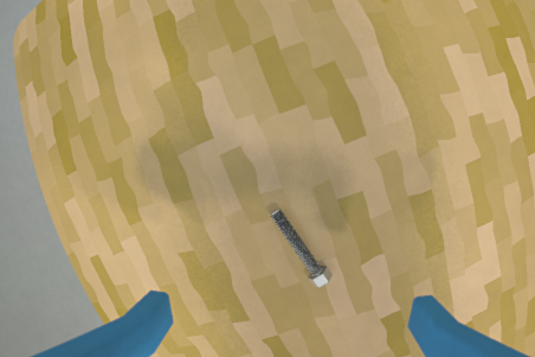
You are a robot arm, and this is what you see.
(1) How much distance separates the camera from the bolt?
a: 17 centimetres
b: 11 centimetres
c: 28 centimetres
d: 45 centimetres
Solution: a: 17 centimetres
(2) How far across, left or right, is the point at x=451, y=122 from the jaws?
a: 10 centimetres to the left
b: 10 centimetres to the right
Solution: b: 10 centimetres to the right
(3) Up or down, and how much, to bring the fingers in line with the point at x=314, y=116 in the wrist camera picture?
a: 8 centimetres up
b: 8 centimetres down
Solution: a: 8 centimetres up
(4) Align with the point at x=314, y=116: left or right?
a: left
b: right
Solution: b: right
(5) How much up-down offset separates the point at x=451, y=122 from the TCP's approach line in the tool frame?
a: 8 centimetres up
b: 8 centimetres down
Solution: a: 8 centimetres up
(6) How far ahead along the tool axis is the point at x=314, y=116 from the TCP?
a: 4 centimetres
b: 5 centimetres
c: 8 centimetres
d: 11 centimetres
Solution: c: 8 centimetres
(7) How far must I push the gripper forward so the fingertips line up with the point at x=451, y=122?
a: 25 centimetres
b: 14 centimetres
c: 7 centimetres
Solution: c: 7 centimetres
